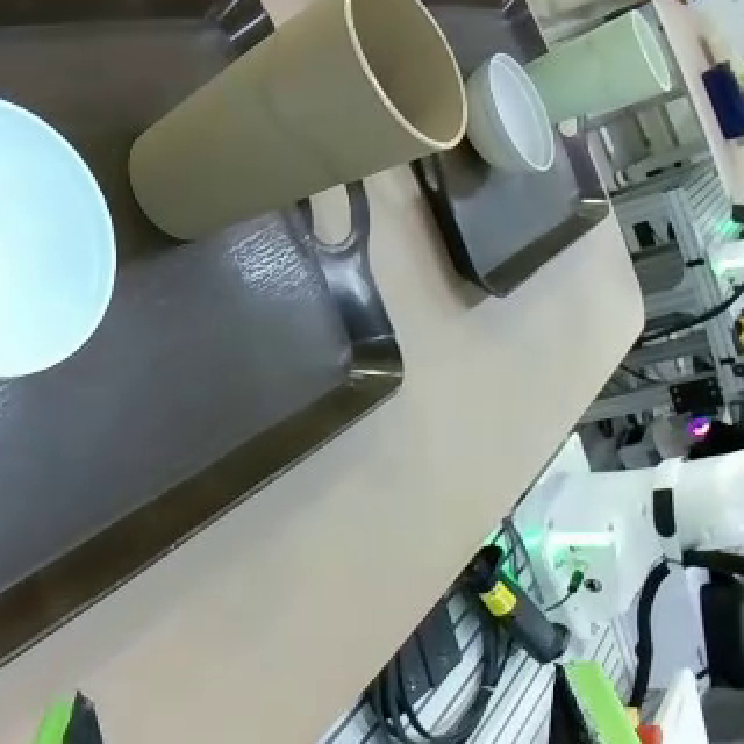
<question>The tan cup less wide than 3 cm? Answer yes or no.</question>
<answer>No.</answer>
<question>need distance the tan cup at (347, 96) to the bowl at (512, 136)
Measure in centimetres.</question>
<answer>Approx. 40.4 cm.</answer>
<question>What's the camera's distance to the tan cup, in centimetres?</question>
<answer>Approx. 32.5 cm.</answer>
